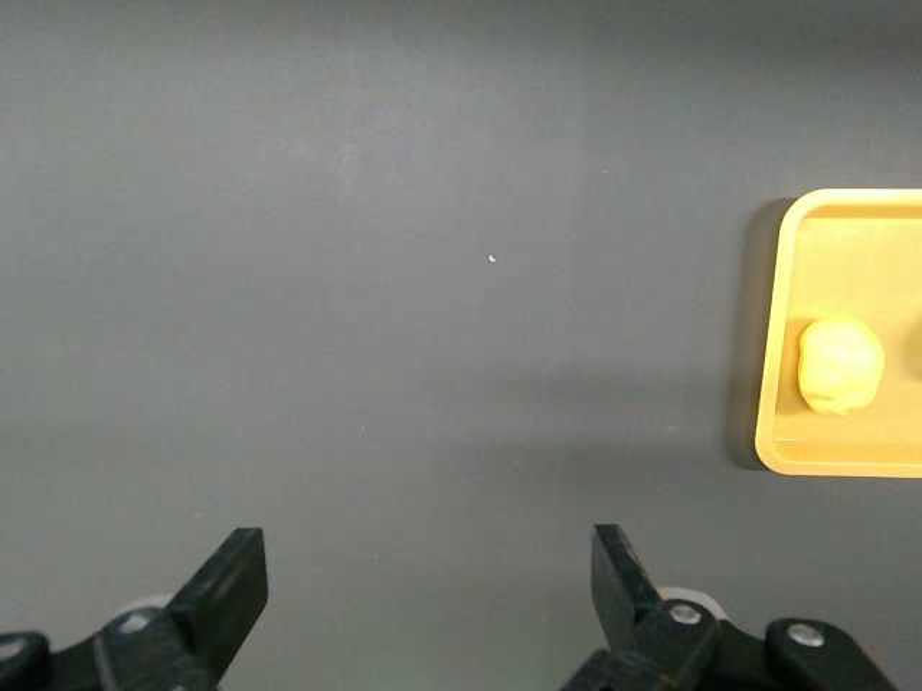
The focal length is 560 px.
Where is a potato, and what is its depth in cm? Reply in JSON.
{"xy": [839, 364], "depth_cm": 47.8}
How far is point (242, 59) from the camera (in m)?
0.503
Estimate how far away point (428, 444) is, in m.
0.566
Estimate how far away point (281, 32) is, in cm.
49.7
